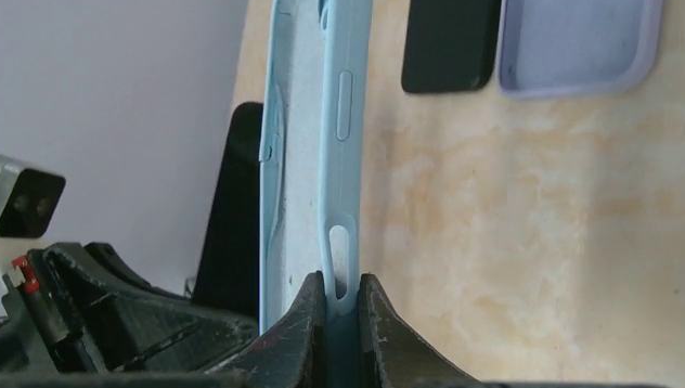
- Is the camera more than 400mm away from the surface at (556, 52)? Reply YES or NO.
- NO
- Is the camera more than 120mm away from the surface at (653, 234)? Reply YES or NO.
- YES
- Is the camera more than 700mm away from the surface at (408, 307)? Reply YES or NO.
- NO
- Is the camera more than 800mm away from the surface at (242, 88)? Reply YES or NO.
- NO
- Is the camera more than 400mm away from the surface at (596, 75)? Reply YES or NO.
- NO
